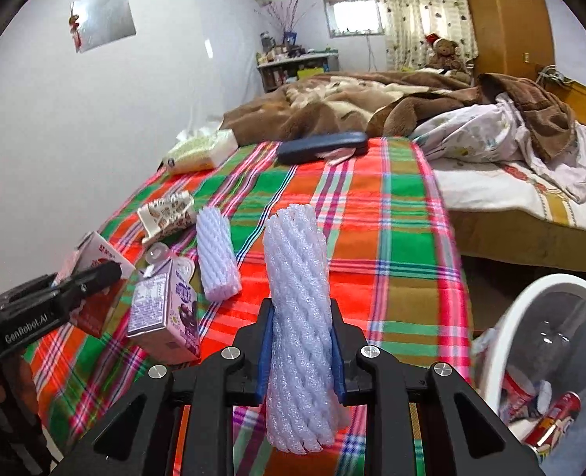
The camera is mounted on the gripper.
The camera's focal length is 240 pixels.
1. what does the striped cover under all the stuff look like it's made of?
it looks like it's made of woven fabric.
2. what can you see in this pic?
gripper fingers, small boxes and packs, a plaid cloth, a dark remote-like object, blankets, a teddy bear, a white basket
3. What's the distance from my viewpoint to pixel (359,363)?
7.2 cm.
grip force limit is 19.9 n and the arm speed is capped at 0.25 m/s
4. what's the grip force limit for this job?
the grip force limit is 19.9 n.
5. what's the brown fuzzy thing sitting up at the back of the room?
a teddy bear
